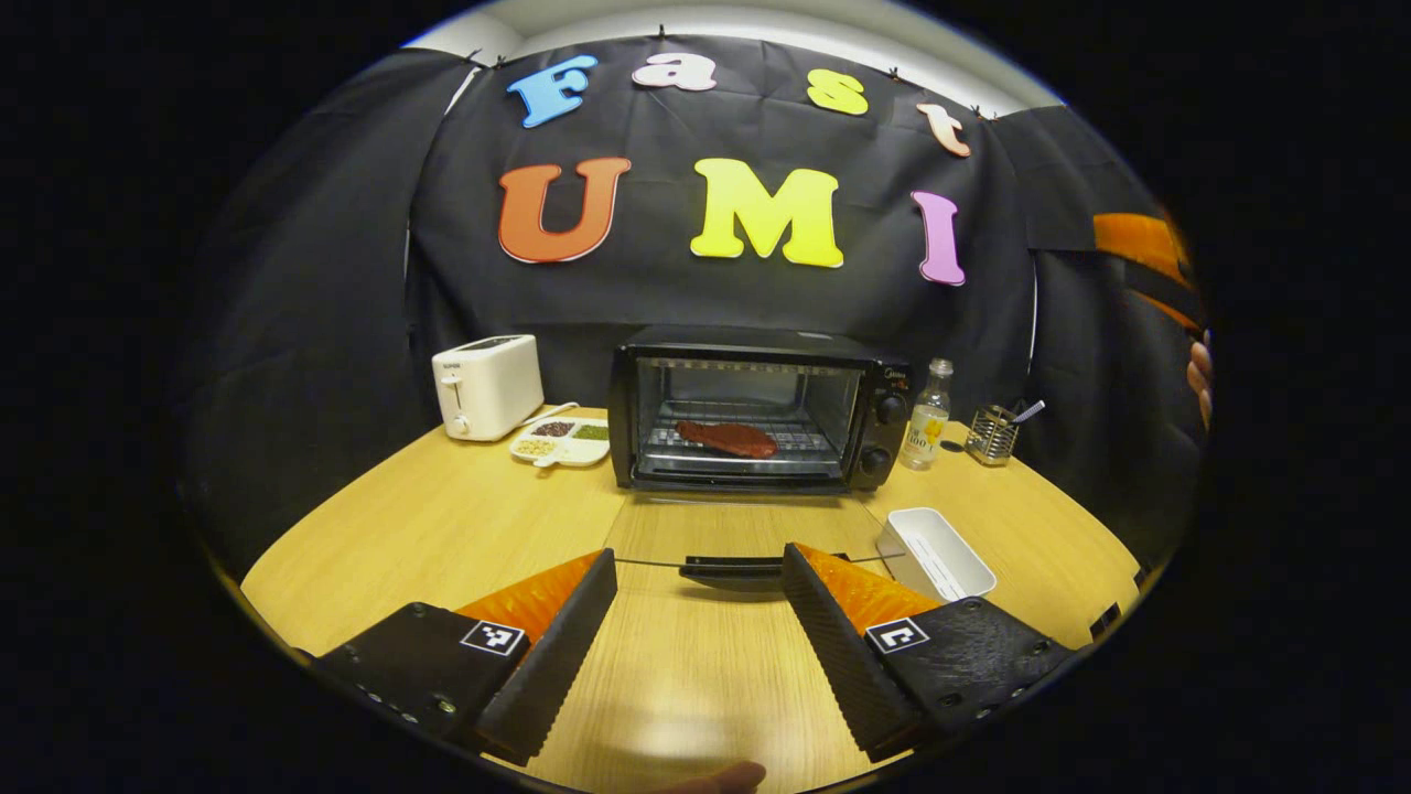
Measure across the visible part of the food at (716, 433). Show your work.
Actual size ≈ 13.2 cm
Edges: (678, 422), (778, 451)
Size in the image = √((778 − 678)² + (451 − 422)²) = 104 px
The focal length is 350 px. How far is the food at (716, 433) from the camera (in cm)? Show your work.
Distance from the camera = focal length × actual size ÷ size in the image = 350 × 13.2 ÷ 104 = 44.4 cm
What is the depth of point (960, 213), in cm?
61.2
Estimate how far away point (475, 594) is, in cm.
21.5
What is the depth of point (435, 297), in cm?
62.6
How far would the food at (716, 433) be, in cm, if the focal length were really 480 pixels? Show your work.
Distance from the camera = focal length × actual size ÷ size in the image = 480 × 13.2 ÷ 104 = 60.9 cm
